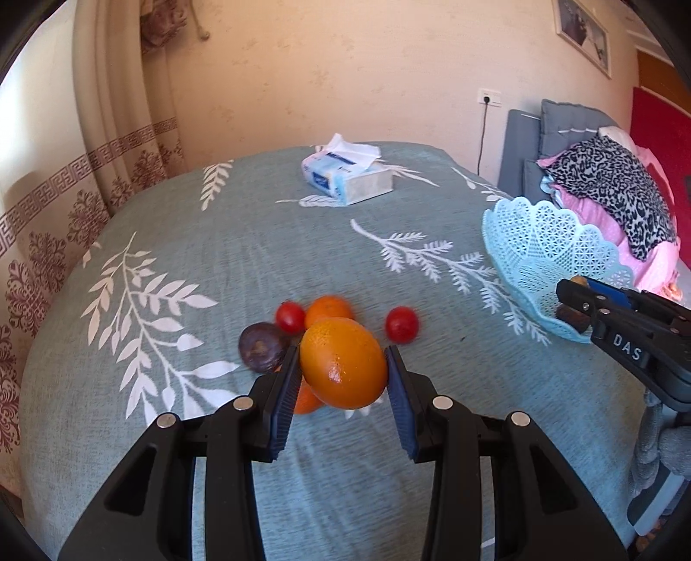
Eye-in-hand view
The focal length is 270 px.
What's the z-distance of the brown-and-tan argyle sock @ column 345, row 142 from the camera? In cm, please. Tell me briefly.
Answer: I don't see a brown-and-tan argyle sock.
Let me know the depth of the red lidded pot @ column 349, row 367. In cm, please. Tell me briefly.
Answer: I can't find the red lidded pot in this picture.
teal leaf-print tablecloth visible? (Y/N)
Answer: Y
